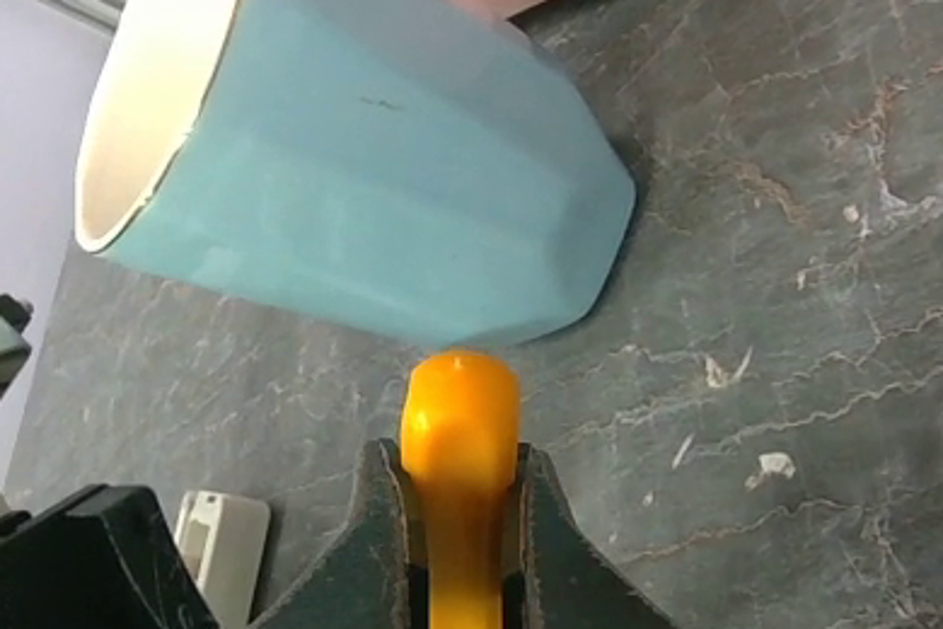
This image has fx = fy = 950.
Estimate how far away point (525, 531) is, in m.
0.12
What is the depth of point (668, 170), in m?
0.23
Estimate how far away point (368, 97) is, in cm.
16.9
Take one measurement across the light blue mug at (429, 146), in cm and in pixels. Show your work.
Physical span: about 12.5 cm
Endpoints: (116, 32), (628, 218)
Apparent span = sqrt((628 - 116)^2 + (218 - 32)^2) = 545 px
